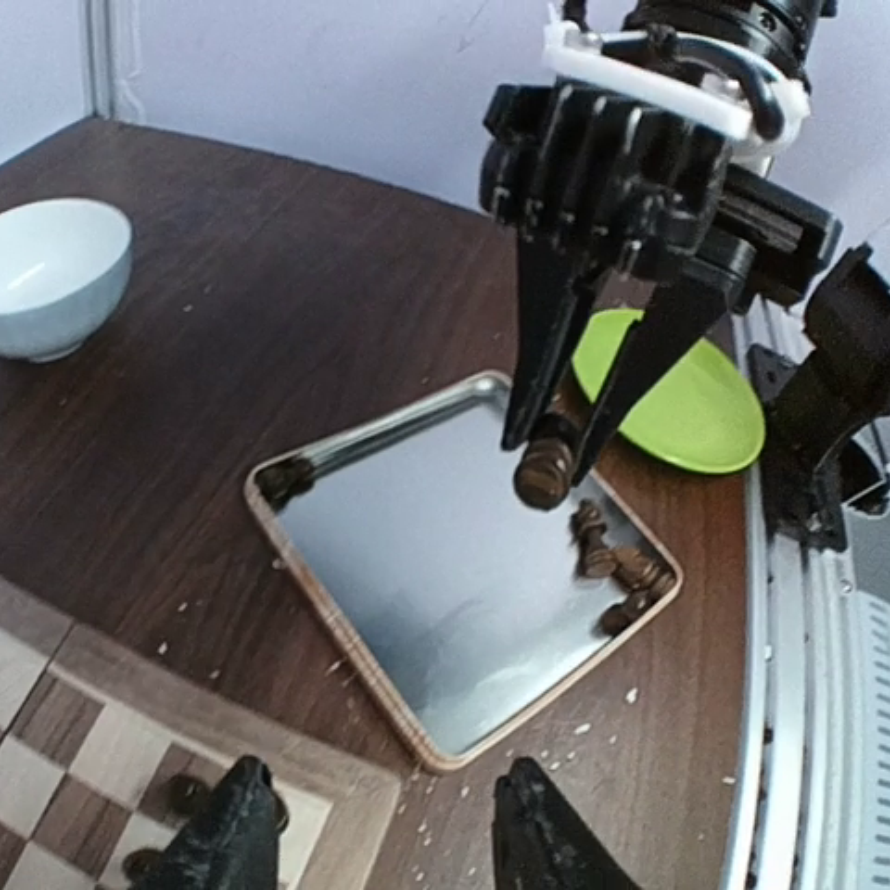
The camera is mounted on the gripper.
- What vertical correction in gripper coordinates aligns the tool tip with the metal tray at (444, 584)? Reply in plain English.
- You'd move 3.4 inches down.
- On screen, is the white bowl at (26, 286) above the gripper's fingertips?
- Yes.
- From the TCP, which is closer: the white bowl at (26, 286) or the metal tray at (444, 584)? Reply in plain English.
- The closer one is the metal tray.
